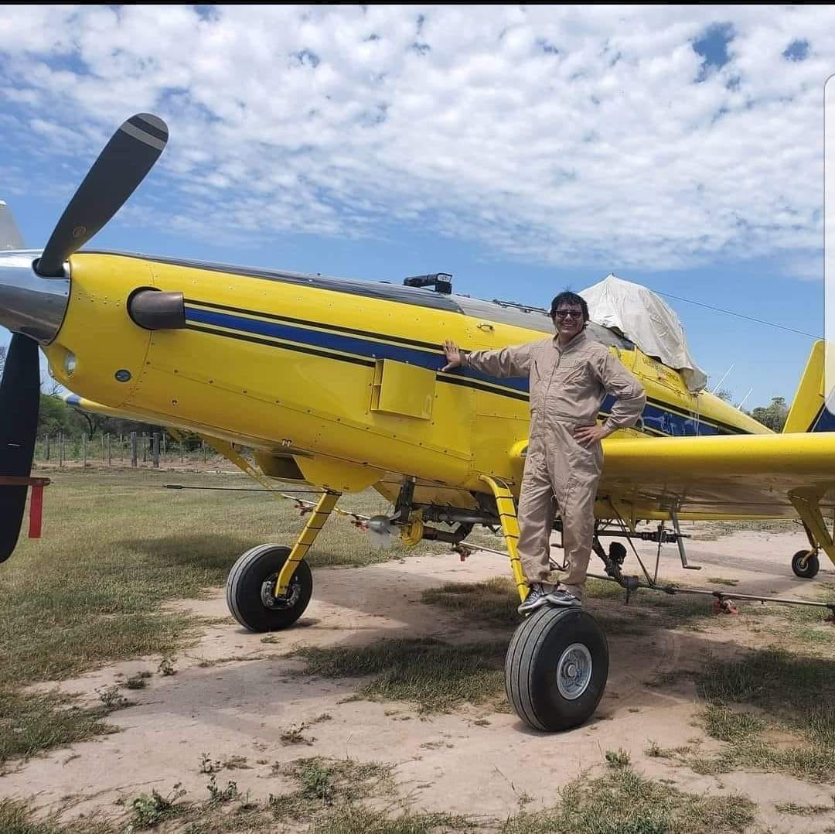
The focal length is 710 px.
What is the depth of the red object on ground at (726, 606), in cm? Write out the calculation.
Edges: (714, 606), (736, 607)
True size ~ 24.3 cm
Size in pixels = sqrt((736 - 714)**2 + (607 - 606)**2) = 22 px
Depth = focal length * true size / size in pixels = 710 * 24.3 / 22 = 784.2 cm
